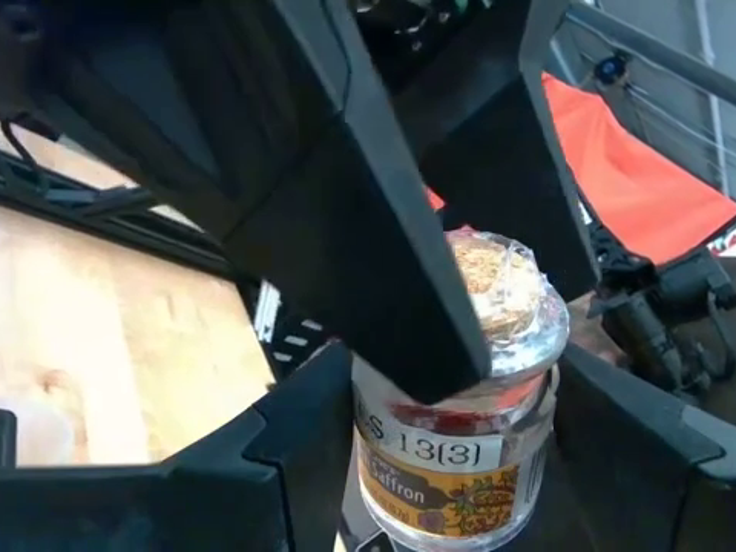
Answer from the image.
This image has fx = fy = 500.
If the gripper is at the image centre, which way, left or right, must it move in the image to reach the visible spice seen at column 508, row 299?
Answer:
right
Which way should the visible spice seen at column 508, row 299 slide to reach the farther side edge of the photo, left or right?
Answer:
left
